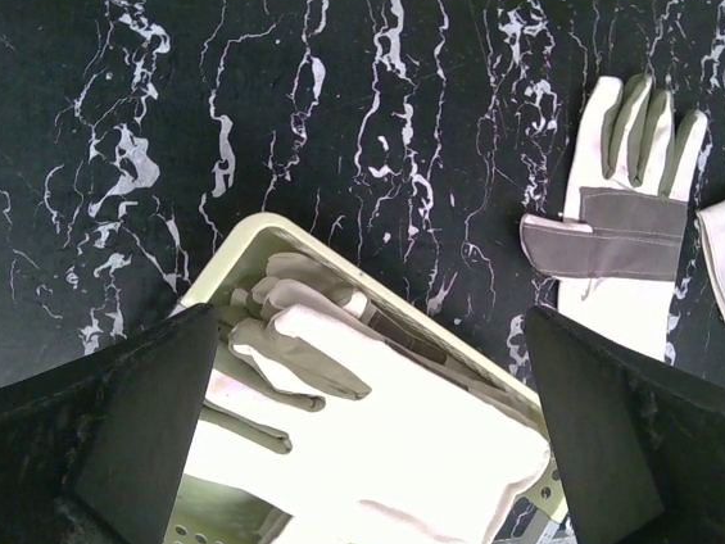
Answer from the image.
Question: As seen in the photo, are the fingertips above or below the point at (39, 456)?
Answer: Above

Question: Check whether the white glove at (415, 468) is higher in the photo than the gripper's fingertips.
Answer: No

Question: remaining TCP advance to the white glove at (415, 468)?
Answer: 3 centimetres

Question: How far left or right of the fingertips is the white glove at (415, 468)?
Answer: Right: 3 centimetres

